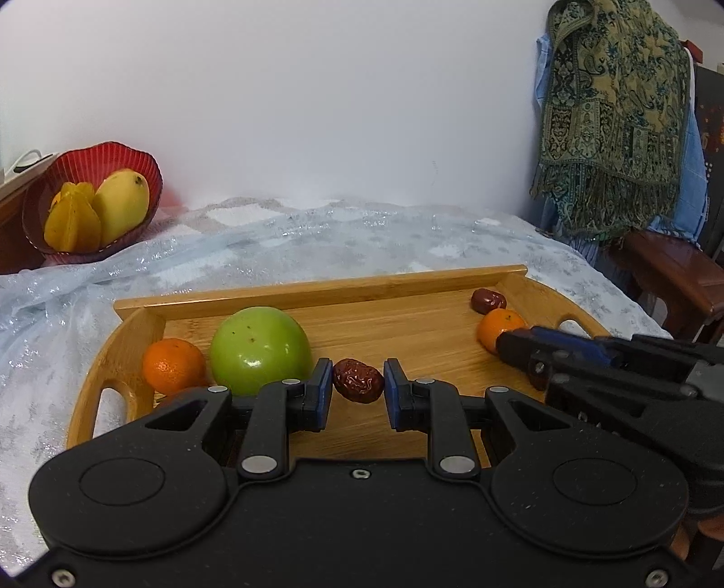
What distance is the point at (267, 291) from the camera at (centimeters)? 25 cm
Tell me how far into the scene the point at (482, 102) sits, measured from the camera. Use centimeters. 55 cm
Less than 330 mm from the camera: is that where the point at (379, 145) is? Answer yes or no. no
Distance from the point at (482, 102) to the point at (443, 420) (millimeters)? 643 mm
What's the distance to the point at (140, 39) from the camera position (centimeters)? 34 cm
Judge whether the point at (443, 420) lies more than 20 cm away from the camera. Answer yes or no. no
